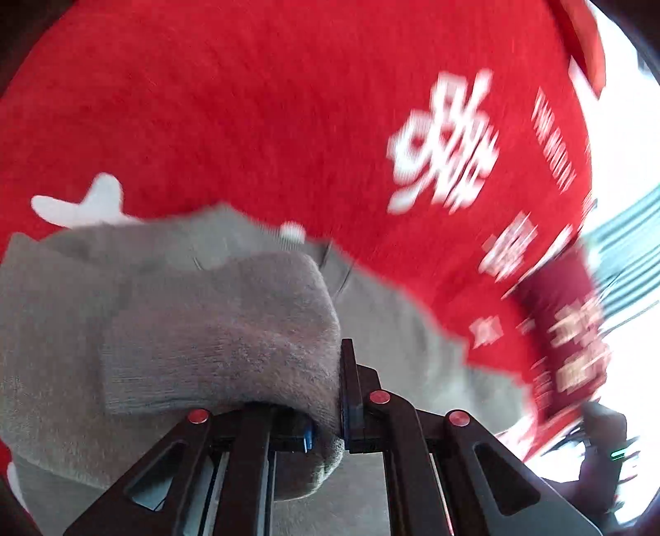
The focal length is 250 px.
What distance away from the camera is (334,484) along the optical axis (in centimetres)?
18.4

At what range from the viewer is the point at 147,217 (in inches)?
8.59

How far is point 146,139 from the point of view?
0.165m

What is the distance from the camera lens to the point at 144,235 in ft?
0.644

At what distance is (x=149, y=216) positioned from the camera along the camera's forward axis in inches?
8.62

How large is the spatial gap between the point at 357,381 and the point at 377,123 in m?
0.255

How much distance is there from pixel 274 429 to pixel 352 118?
10.48 inches

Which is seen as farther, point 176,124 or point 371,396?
point 176,124

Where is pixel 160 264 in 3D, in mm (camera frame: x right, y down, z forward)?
(-149, -15, 187)

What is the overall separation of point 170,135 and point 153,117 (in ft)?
0.091

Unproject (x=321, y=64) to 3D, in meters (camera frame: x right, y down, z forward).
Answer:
(-0.008, -0.201, 0.172)

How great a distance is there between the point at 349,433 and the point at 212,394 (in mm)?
48

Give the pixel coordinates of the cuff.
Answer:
[223,338]

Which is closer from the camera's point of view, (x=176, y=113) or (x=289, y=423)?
(x=289, y=423)

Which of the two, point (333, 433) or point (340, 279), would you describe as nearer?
point (333, 433)

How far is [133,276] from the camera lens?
0.167m

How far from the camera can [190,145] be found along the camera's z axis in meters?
0.190

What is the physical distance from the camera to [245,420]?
2.57 inches
